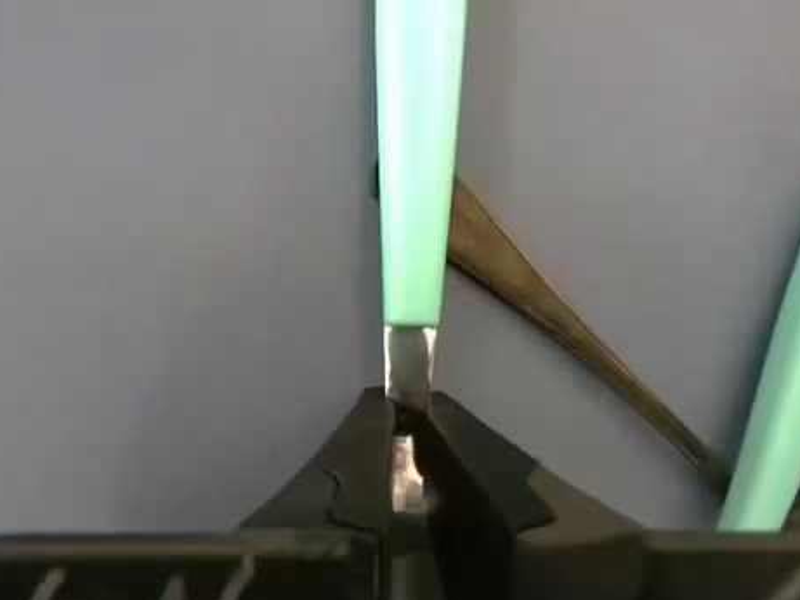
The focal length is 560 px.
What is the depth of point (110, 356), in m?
0.082
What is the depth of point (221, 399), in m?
0.086
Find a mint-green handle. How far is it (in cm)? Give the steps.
Location: (413, 89)
Opposite edges: (379, 163), (453, 163)
Apparent size = 453 − 379 = 74 px
Physical size ≈ 1.2 cm
Depth = focal length × physical size ÷ apparent size = 560 × 1.2 ÷ 74 = 9.1 cm
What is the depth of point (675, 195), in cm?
11.0
